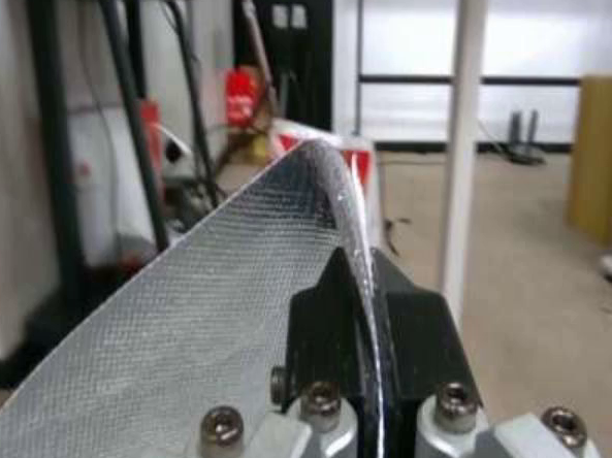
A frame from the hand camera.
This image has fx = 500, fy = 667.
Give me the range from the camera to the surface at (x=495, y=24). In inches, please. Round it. Roughly 114 inches.
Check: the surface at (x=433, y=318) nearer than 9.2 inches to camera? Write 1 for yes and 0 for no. 1
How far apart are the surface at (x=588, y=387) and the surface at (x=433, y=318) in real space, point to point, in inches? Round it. Roughly 41 inches.
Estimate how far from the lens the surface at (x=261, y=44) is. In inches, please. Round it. I'd say 111 inches.
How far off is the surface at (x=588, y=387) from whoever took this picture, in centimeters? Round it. 98 centimeters.
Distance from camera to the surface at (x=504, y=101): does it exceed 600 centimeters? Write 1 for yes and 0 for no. 0
